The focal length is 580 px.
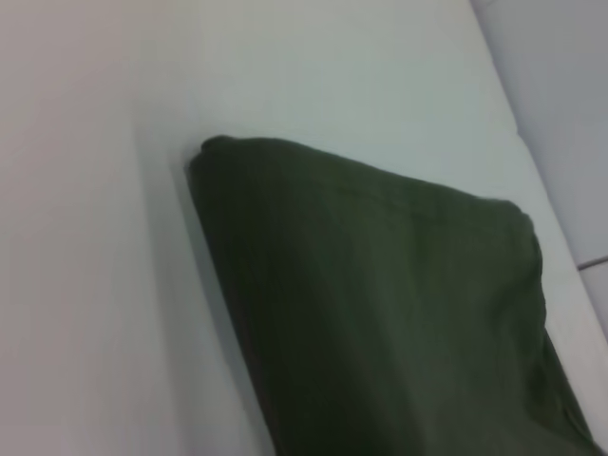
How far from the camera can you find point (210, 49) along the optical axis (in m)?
0.254

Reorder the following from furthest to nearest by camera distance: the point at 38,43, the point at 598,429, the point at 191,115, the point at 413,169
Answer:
1. the point at 598,429
2. the point at 413,169
3. the point at 191,115
4. the point at 38,43

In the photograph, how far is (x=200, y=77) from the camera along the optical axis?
0.241m

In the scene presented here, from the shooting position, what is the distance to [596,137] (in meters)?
0.685

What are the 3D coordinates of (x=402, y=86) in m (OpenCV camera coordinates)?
(0.080, -0.110, 0.442)

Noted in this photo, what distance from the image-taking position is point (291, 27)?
0.328 metres

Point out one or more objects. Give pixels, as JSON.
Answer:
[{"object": "folded shirt", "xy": [380, 304]}]

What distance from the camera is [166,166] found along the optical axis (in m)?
0.204

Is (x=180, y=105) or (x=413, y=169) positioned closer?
(x=180, y=105)

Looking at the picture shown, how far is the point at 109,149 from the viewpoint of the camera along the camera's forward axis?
18.7 centimetres

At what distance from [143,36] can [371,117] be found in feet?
0.598

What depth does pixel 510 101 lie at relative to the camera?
75.0 cm

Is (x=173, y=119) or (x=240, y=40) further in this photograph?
(x=240, y=40)

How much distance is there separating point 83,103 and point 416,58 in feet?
1.217

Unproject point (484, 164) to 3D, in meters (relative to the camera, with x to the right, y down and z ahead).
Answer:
(0.175, -0.062, 0.544)

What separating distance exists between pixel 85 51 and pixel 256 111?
87 mm

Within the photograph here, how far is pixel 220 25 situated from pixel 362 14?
0.193 metres

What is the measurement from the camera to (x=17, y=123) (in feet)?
0.538
